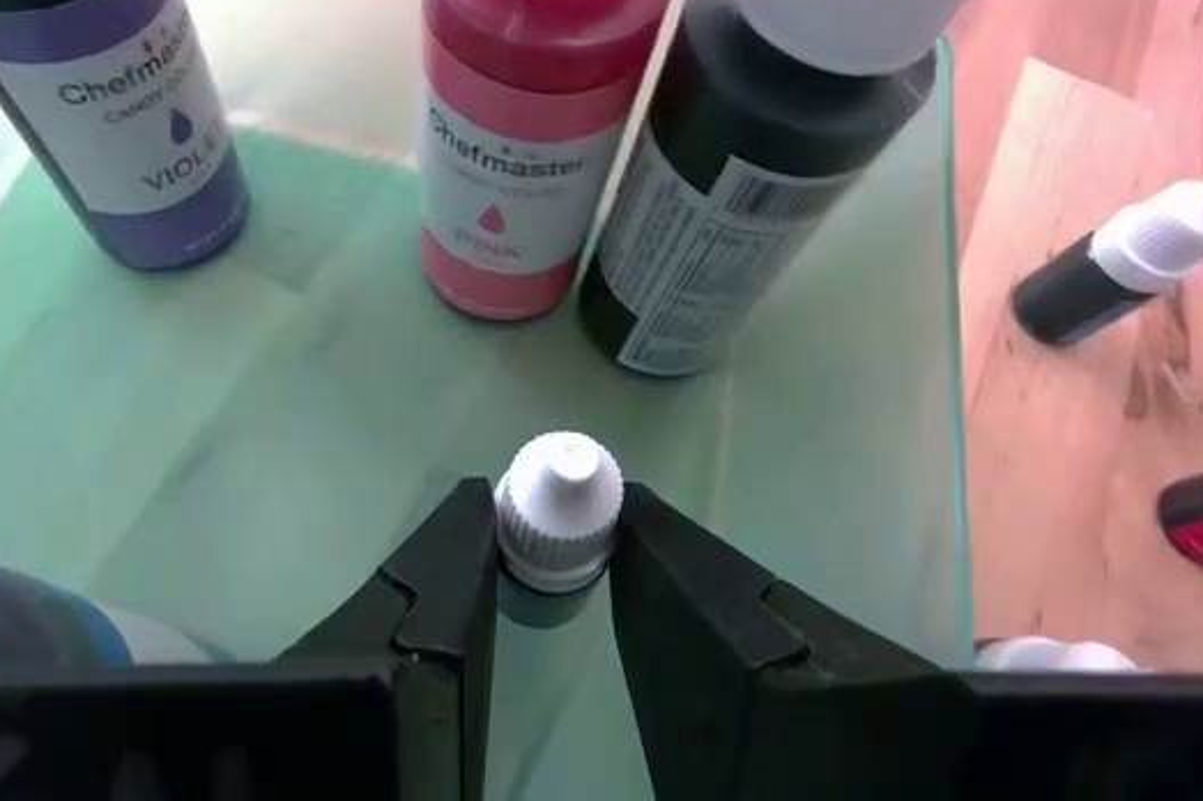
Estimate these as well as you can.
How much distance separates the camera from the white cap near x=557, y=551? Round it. 0.09 m.
